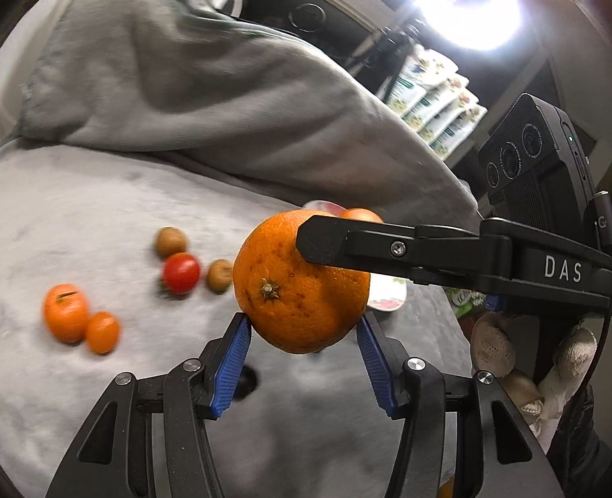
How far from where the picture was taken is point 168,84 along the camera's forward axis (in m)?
0.186

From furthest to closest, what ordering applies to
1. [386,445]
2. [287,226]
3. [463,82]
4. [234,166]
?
[463,82] → [234,166] → [386,445] → [287,226]

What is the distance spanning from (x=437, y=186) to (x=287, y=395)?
42.0 centimetres

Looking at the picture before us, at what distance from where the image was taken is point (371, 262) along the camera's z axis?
83 millimetres

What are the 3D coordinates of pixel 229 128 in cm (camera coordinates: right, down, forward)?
(-8.3, -13.1, 23.4)

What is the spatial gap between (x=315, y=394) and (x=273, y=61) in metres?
0.320

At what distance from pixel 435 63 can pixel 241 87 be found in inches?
18.28

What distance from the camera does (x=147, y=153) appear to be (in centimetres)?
23.0

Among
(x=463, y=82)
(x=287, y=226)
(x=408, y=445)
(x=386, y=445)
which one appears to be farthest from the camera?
(x=463, y=82)

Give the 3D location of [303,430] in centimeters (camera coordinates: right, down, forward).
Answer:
(-0.1, 12.9, 14.1)

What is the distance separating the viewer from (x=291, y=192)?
0.340 m

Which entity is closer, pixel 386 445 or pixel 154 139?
pixel 386 445

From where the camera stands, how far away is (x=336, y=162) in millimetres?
312

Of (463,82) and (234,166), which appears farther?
(463,82)

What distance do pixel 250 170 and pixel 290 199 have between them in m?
0.076

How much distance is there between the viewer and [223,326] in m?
0.169

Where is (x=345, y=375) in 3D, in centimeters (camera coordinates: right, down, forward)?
(3.6, 11.5, 20.0)

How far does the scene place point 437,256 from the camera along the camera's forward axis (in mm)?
67

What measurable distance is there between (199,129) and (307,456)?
311 millimetres

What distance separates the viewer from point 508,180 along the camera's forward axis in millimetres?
115

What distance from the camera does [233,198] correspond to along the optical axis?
0.916ft

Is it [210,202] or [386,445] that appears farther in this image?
[210,202]

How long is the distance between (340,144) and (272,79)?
11.8 cm
